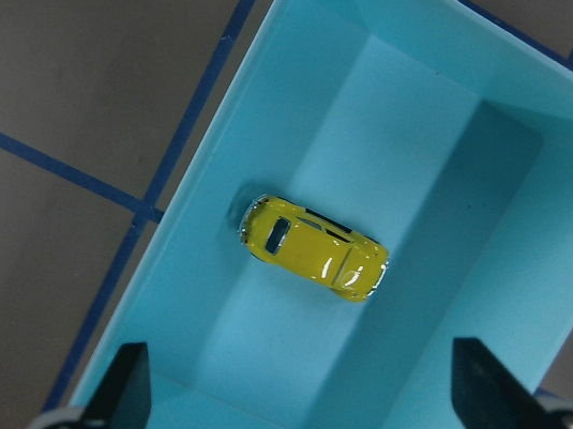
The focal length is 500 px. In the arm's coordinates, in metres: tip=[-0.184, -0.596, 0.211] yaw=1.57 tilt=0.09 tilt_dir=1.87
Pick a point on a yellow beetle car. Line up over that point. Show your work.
Yellow beetle car: pixel (283, 233)
Where the gripper would land: (254, 234)
Error right in the picture ≈ 0.019 m
Error up in the picture ≈ 0.001 m
Picture right, in the arm's axes = (cos(yaw), sin(yaw)) = (cos(1.57), sin(1.57)) = (0.001, 1.000)
Picture up, in the arm's axes = (-sin(yaw), cos(yaw)) = (-1.000, 0.001)
Move = error right * picture right + error up * picture up = 0.019 * (0.001, 1.000) + 0.001 * (-1.000, 0.001) = (-0.001, 0.019) m
New position = tip + move = (-0.184, -0.596) + (-0.001, 0.019) = (-0.185, -0.577) m
Distance to move = sqrt((-0.001)^2 + 0.019^2) = 0.019 m
Lined up to begin with (within 0.02 m)? 0.019 < 0.02, so yes
